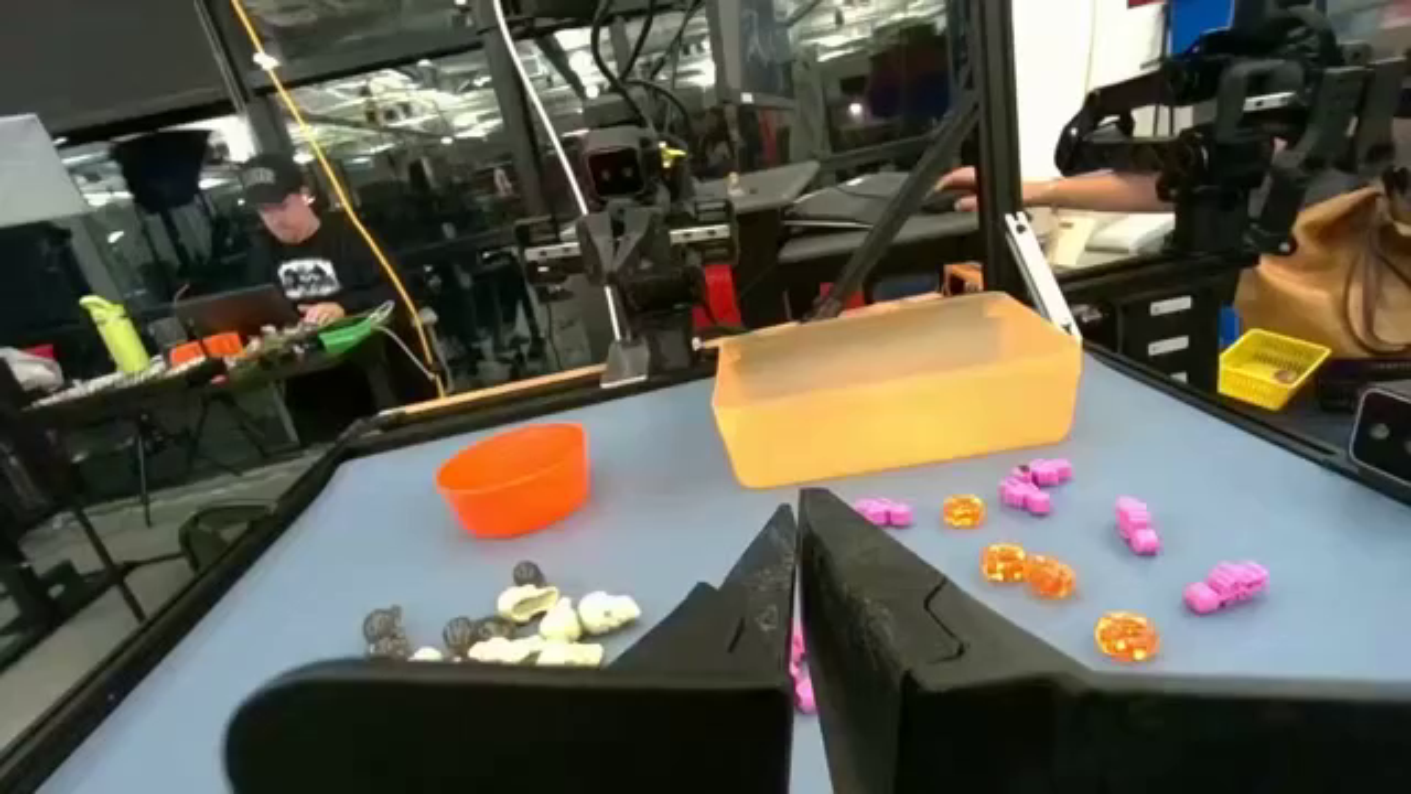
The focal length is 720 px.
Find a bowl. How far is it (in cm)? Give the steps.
Position in the image: (532, 497)
Opposite edges: (449, 504), (587, 458)
Size in pixels = sqrt((587 - 449)**2 + (504 - 458)**2) = 145 px
Real size ~ 10.3 cm
Distance = focal length * real size / size in pixels = 720 * 10.3 / 145 = 51.1 cm
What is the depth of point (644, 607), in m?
0.40
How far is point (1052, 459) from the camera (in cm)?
46.8
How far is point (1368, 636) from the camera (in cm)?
28.8
